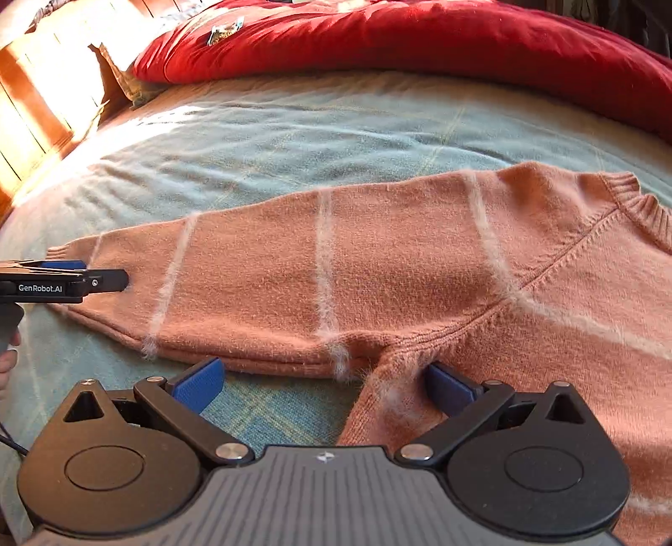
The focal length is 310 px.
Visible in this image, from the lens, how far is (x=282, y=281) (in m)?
0.180

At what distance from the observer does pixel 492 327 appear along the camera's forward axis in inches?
5.28

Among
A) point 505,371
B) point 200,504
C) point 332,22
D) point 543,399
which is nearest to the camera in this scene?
point 200,504

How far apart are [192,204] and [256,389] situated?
0.201 m

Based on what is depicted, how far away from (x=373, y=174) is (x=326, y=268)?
103mm

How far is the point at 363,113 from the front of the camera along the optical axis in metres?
0.308

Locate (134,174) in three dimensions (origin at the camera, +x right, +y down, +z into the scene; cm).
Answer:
(-27.0, -16.2, 36.0)

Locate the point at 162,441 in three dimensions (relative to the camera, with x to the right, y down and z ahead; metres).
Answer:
(-0.035, 0.033, 0.055)

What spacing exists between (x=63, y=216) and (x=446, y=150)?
0.546m

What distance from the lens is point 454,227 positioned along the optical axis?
0.590 feet

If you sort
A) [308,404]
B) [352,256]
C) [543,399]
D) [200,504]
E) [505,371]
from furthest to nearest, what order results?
[352,256], [308,404], [505,371], [543,399], [200,504]

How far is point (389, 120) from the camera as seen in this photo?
0.943 ft

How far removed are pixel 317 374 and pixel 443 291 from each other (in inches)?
2.99

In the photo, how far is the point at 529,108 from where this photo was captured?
263 millimetres

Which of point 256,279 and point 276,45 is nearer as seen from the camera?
point 256,279

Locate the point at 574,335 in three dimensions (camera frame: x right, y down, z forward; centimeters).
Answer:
(12.6, 2.3, 12.0)

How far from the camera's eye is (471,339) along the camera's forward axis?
13.2 cm

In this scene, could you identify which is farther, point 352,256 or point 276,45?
point 276,45

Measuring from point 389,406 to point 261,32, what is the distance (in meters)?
0.651

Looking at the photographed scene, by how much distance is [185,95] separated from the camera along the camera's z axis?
0.577 metres

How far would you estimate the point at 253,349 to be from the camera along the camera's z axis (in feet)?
0.493

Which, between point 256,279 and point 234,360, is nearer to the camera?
point 234,360

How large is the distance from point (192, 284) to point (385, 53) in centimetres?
41.1
